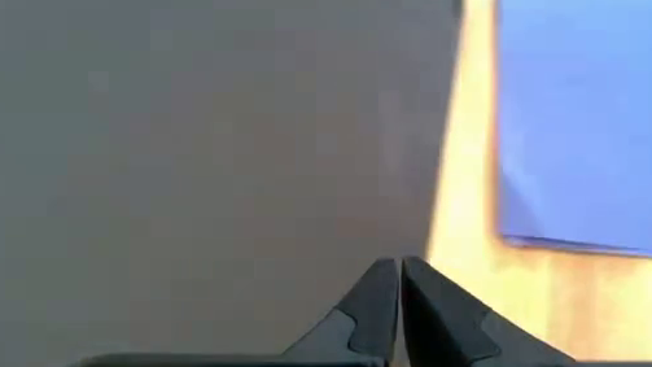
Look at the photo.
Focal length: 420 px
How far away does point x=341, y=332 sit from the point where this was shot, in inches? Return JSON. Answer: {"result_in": 2.5}
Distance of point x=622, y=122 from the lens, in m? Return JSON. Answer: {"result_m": 0.183}
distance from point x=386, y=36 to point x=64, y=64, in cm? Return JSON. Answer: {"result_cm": 16.0}
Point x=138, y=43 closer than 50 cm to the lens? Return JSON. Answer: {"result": true}
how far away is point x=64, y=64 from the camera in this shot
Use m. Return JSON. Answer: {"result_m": 0.220}
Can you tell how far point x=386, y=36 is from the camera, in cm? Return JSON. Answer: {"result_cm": 20.9}
